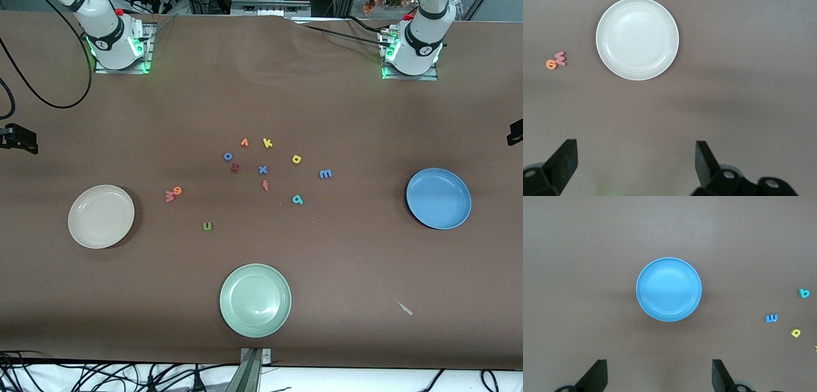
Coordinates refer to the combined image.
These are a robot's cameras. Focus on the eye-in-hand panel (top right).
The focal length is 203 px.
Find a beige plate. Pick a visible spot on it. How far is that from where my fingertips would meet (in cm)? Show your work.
Where the fingertips would meet: at (638, 145), depth ≈ 16.4 cm
Beige plate: at (638, 39), depth ≈ 50.3 cm
Ahead = object depth − fingertip depth = 50.3 − 16.4 = 33.9 cm
Right of the fingertips ≈ -2.3 cm
Down from the fingertips ≈ -14.0 cm
Distance = √(ahead² + right² + down²) = √(33.9² + (-2.3)² + (-14.0)²) = 36.7 cm
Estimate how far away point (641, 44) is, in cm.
50.6
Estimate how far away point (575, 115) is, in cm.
55.9
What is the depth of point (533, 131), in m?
0.571
